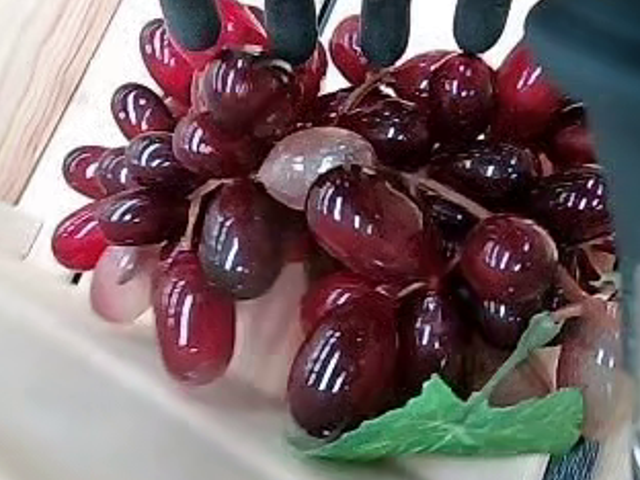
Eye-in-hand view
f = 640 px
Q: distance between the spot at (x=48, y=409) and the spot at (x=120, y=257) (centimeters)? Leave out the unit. 9.5
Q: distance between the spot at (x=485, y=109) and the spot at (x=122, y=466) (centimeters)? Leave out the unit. 13.5
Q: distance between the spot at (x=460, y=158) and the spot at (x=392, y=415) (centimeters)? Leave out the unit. 7.5
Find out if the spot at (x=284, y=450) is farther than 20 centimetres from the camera no
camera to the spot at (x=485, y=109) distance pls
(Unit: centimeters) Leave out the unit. 18.3
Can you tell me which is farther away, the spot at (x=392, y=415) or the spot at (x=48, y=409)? spot at (x=392, y=415)
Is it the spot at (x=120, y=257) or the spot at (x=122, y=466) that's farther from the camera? spot at (x=120, y=257)
